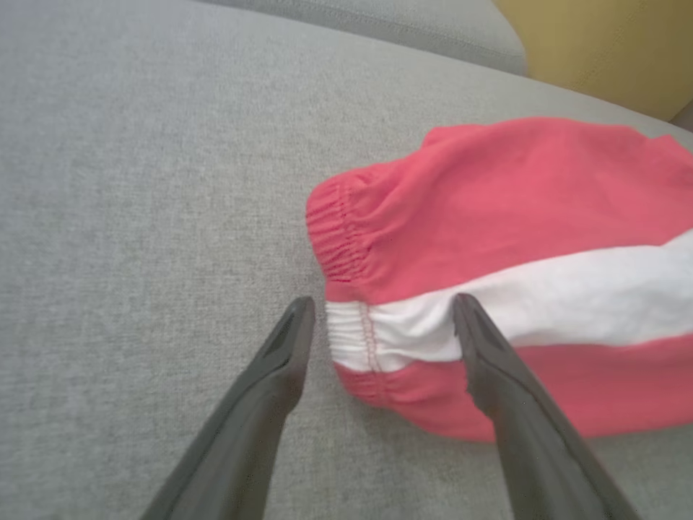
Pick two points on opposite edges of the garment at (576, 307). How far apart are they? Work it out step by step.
True span ≈ 12.4 cm
Edge pixels: (556, 118), (591, 435)
Apparent span = sqrt((591 - 556)^2 + (435 - 118)^2) = 319 px
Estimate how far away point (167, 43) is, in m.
0.205
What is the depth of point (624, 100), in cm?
58.9
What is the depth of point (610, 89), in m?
0.569
